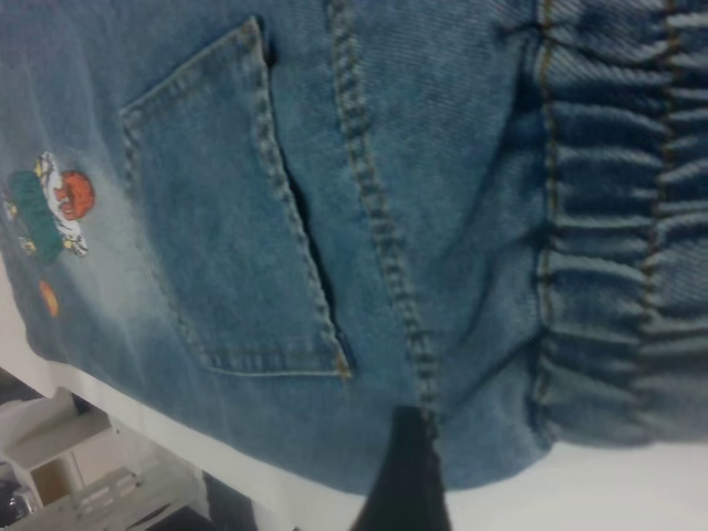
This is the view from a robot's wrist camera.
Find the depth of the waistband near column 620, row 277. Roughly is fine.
0.14 m
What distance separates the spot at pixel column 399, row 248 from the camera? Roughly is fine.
0.19 m
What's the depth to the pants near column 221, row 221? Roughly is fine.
0.26 m
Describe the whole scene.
A blue denim garment with a stitched patch pocket and a gathered waistband fills most of the view, spread over a white surface. A small cartoon figure with orange hair and green clothing decorates the denim on the left. A blurry dark shape pokes in at the bottom edge, and some cluttered, indistinct items are visible in the lower left corner.
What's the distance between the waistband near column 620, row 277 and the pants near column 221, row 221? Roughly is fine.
0.16 m
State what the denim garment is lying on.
The denim garment is lying on a plain white surface.
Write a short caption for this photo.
A close-up of blue denim clothing with a back pocket, a gathered elastic waistband and a small cartoon figure.
